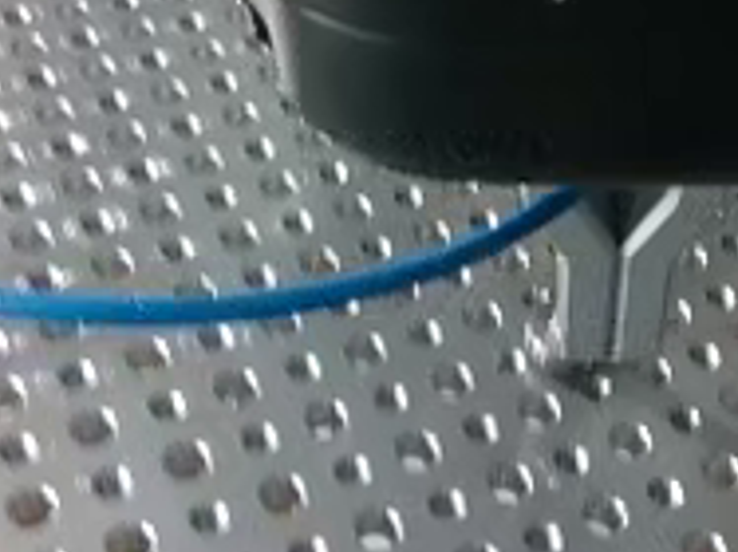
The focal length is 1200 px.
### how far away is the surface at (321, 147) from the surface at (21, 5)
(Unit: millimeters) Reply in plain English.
My estimate is 98 mm.

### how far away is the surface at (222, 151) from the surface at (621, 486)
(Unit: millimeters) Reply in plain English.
My estimate is 130 mm.

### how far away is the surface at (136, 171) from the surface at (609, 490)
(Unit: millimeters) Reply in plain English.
My estimate is 138 mm.

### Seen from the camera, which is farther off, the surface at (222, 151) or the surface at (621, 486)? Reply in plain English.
The surface at (222, 151) is further.

